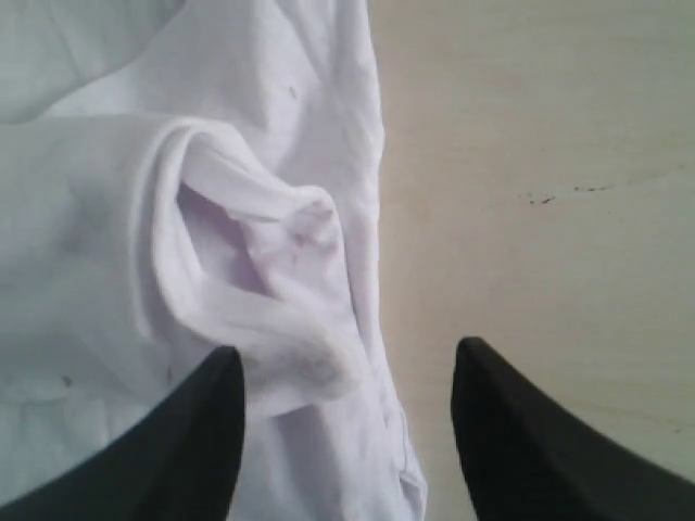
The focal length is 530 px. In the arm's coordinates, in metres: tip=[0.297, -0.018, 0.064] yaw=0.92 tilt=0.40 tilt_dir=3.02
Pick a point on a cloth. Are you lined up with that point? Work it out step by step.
Cloth: at (189, 200)
Spot straight below the gripper: (385, 333)
Gap right in the image: about -0.062 m
Gap up in the image: about 0.043 m
Image right, in the arm's axes = (cos(yaw), sin(yaw)) = (cos(0.92), sin(0.92)) = (0.606, 0.796)
Image up, in the arm's axes = (-sin(yaw), cos(yaw)) = (-0.796, 0.606)
Move = gap right * image right + gap up * image up = -0.062 * (0.606, 0.796) + 0.043 * (-0.796, 0.606) = (-0.072, -0.023) m
Goal = tip + move = (0.297, -0.018) + (-0.072, -0.023) = (0.225, -0.041) m
Distance to move = sqrt((-0.072)^2 + (-0.023)^2) = 0.076 m
Lined up (within 0.02 m)? 0.076 >= 0.02, so no
